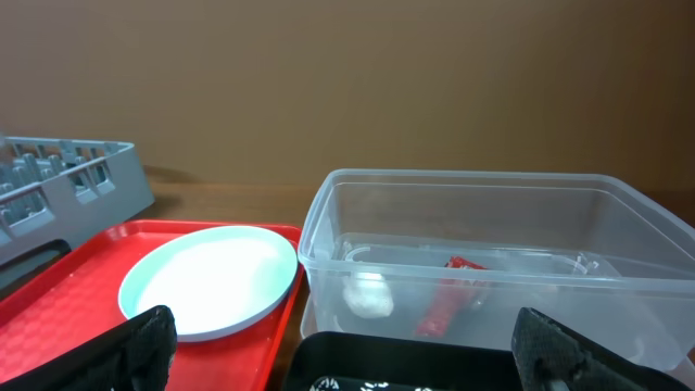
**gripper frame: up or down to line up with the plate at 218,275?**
Down.

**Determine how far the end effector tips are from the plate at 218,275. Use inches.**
Roughly 13.4 inches.

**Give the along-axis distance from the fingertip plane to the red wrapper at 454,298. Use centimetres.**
Roughly 13.4 centimetres.

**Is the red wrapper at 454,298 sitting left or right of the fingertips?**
Right.

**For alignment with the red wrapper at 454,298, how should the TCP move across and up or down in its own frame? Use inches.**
Right by 3.2 inches; down by 4.2 inches.

